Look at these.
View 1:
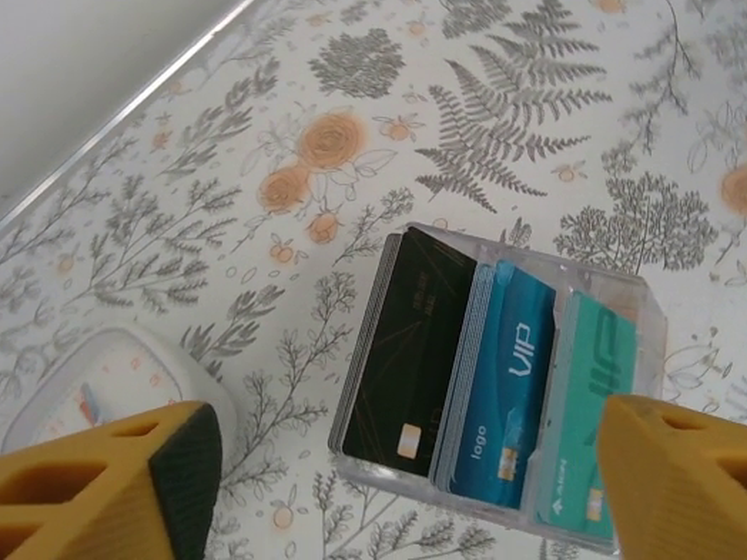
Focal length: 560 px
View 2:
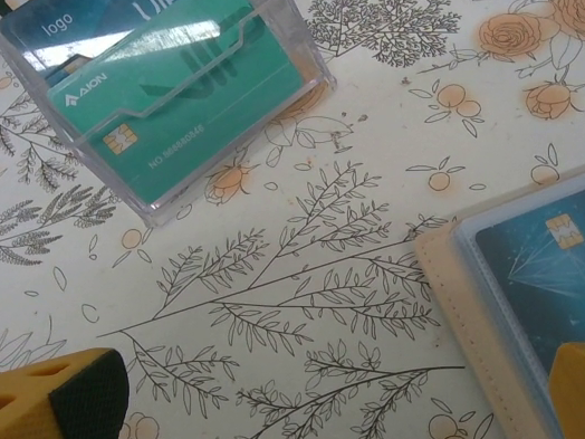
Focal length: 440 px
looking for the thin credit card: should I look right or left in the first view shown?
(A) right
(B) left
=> A
